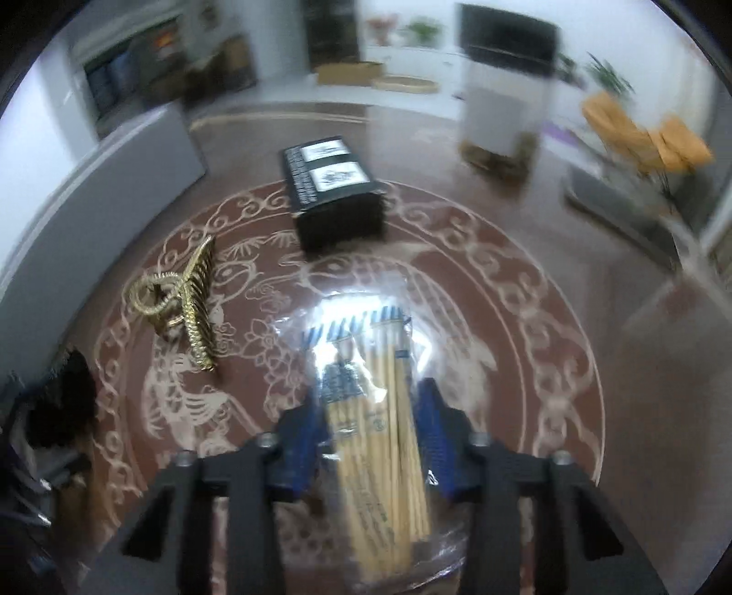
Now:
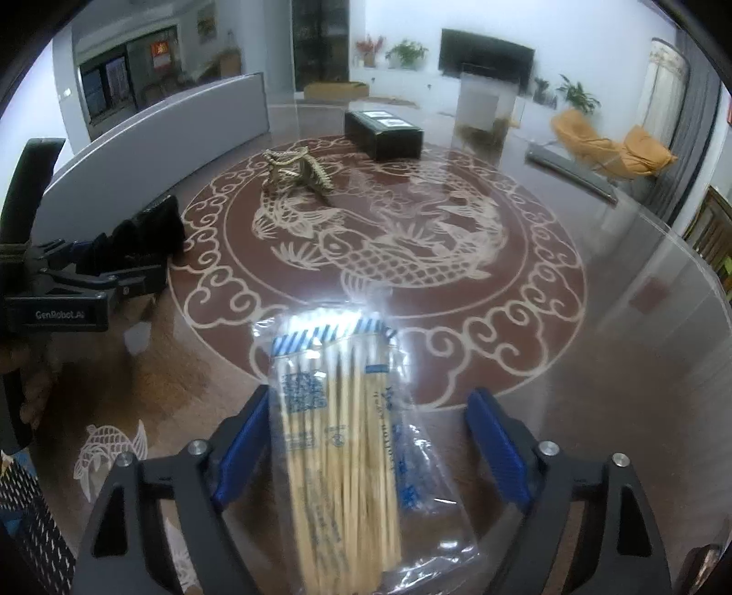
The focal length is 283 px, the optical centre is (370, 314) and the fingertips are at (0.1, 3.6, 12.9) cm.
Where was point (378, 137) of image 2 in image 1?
[298, 221]
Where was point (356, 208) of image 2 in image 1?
[247, 396]
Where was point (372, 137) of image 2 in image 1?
[292, 215]
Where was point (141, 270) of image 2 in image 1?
[64, 465]
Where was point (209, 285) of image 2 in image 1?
[119, 486]
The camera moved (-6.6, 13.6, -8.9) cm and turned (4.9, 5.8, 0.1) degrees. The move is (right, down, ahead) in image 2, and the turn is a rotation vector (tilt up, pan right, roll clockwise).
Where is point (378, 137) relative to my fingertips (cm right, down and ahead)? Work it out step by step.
Match in image 1: (298, 221)
Lens distortion: noticeable, but triangulation still works here
Without the rotation = (298, 221) rotated by (-4.9, -5.8, -0.1) degrees = (269, 245)
Shift in x = 269 − 378 = -109 px
Pixels from centre = 269 − 370 = -101 px
Depth = (focal length × move right − pixels from centre × move ahead) ÷ shift = (283 × (-6.6) − (-101) × (-8.9)) ÷ (-109) = (-1867.8 − 898.9) ÷ (-109) = -2766.7 ÷ (-109) = 25.4 cm
Right of the camera ≈ 0.8 cm
Down from the camera ≈ -18.5 cm
Offset = (right, down, depth) − fingertips = (0.8, -18.5, 25.4) − (0.1, 3.6, 12.9) = (0.7, -22.1, 12.5) cm
Is that point where the fingertips would close? no
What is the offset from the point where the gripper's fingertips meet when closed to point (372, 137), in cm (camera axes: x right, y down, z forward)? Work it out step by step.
Match in image 1: (292, 215)
Lens distortion: noticeable, but triangulation still works here
Without the rotation = (292, 215) rotated by (-4.9, -5.8, -0.1) degrees = (263, 239)
Shift in x = 263 − 372 = -109 px
Pixels from centre = 263 − 370 = -107 px
Depth = (focal length × move right − pixels from centre × move ahead) ÷ shift = (283 × (-6.6) − (-107) × (-8.9)) ÷ (-109) = (-1867.8 − 952.3) ÷ (-109) = -2820.1 ÷ (-109) = 25.9 cm
Right of the camera ≈ 0.2 cm
Down from the camera ≈ -18.9 cm
Offset = (right, down, depth) − fingertips = (0.2, -18.9, 25.9) − (0.1, 3.6, 12.9) = (0.1, -22.5, 13.0) cm
Is that point where the fingertips would close? no
